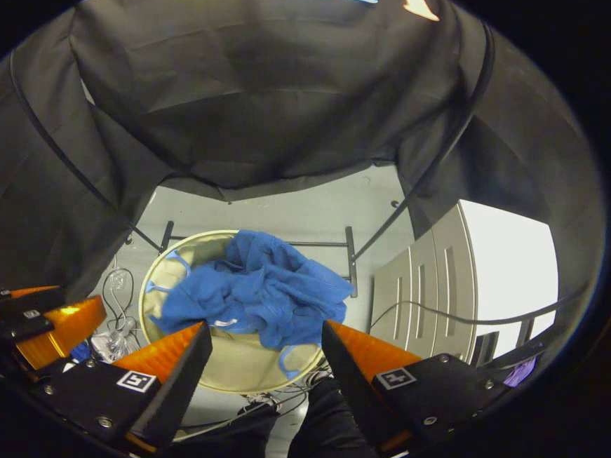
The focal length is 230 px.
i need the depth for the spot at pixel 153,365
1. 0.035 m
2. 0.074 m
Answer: 2. 0.074 m
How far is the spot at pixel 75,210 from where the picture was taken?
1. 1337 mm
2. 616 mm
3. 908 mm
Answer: 2. 616 mm
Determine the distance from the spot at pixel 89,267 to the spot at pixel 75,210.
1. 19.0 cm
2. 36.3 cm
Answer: 2. 36.3 cm
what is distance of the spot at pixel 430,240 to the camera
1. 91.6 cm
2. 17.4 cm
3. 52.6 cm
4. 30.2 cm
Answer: 3. 52.6 cm
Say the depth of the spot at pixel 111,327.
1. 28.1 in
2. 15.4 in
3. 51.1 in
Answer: 1. 28.1 in
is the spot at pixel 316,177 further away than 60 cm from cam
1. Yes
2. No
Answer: 1. Yes
